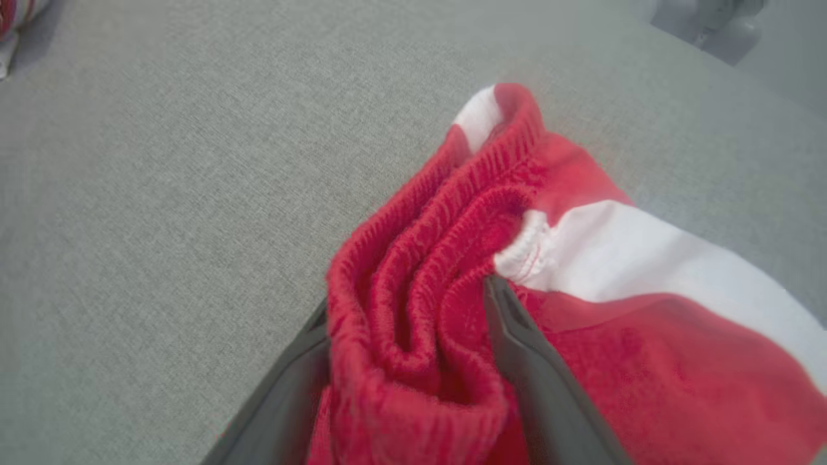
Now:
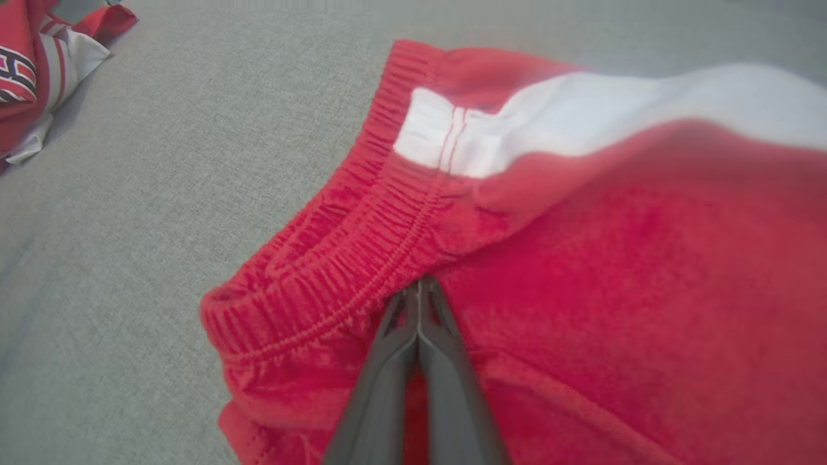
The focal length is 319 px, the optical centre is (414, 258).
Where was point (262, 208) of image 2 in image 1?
[270, 218]
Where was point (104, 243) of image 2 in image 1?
[90, 217]
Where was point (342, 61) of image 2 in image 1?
[365, 60]
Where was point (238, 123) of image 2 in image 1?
[246, 108]
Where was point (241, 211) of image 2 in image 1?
[248, 217]
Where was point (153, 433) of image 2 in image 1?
[151, 423]
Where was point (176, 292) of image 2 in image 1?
[175, 290]
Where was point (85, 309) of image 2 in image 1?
[71, 285]
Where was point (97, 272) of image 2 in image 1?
[83, 247]
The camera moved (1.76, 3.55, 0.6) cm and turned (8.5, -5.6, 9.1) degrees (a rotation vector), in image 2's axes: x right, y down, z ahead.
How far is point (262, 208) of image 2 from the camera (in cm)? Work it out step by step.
Same point in image 1: (270, 218)
Lens distortion: small
Without the rotation = (270, 218) rotated by (-8.5, 5.6, -9.1) degrees = (306, 286)
Parallax in y = 286 - 208 = 78 px
Pixels from centre = 286 - 258 = 28 px
Depth = (focal length * move down - pixels from centre * move ahead) / parallax = (319 * 3.55 - 28 * 0.6) / 78 = (1132.45 - 16.8) / 78 = 1115.65 / 78 = 14.3 cm
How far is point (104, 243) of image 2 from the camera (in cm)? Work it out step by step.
Same point in image 1: (90, 217)
Lens distortion: too large to triangulate
Estimated depth: about 16.3 cm
